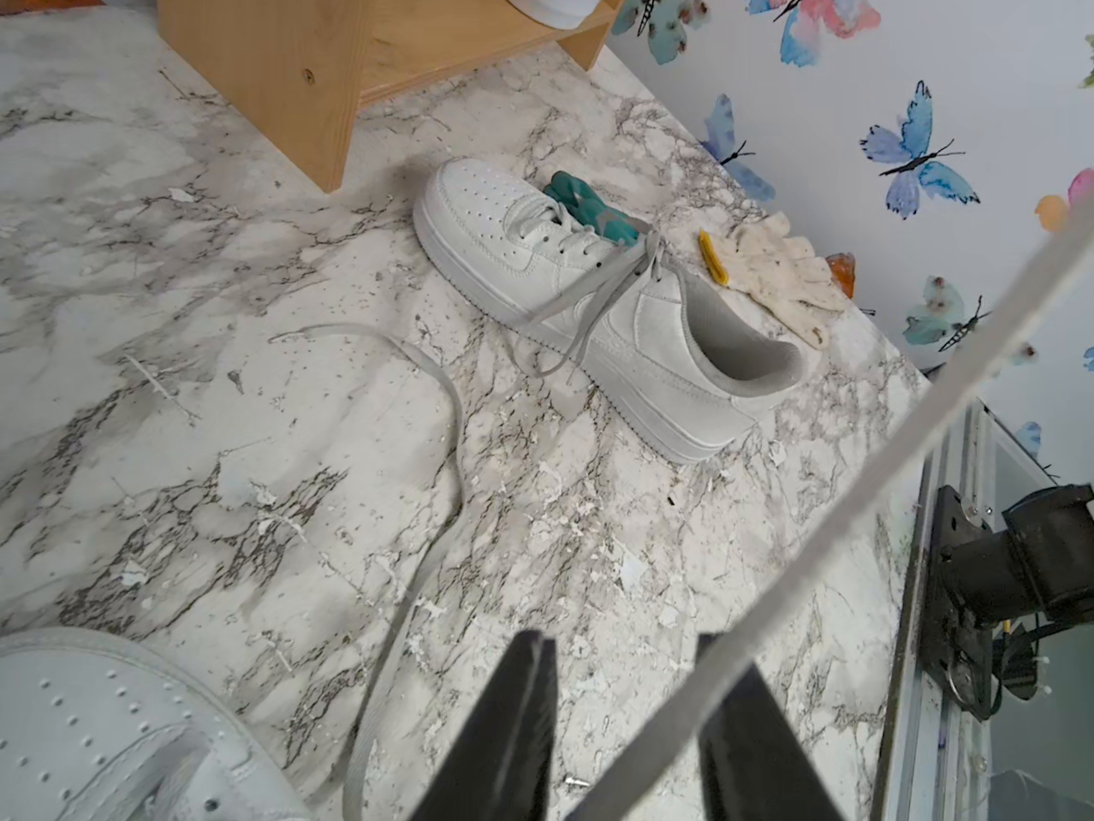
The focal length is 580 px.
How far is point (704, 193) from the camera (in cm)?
66.6
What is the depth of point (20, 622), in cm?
22.4
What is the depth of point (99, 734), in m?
0.18
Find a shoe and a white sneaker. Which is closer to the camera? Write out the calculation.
Shoe: pixel (54, 733), depth ≈ 17.6 cm
White sneaker: pixel (602, 301), depth ≈ 37.3 cm
Depths: 17.6 < 37.3
Answer: shoe
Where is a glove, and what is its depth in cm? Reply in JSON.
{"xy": [767, 262], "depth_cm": 63.4}
